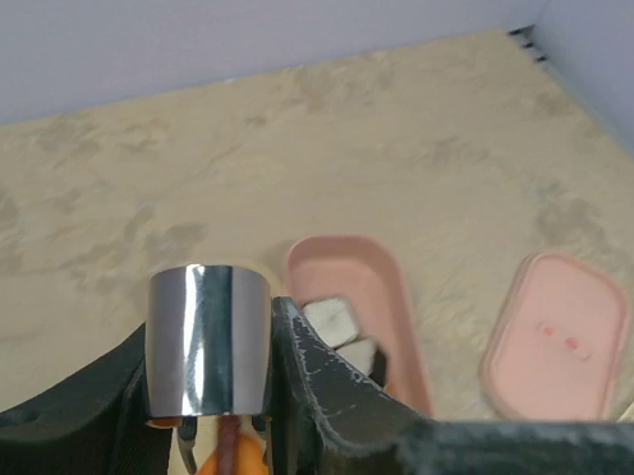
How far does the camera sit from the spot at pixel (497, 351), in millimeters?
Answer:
490 millimeters
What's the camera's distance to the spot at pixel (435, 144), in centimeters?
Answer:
62.4 centimeters
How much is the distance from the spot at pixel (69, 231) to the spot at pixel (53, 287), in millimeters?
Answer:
56 millimeters
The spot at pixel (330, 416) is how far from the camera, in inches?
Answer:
3.1 inches
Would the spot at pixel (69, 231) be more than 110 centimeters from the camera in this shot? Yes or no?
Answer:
No
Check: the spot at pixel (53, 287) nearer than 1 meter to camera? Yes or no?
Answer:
Yes
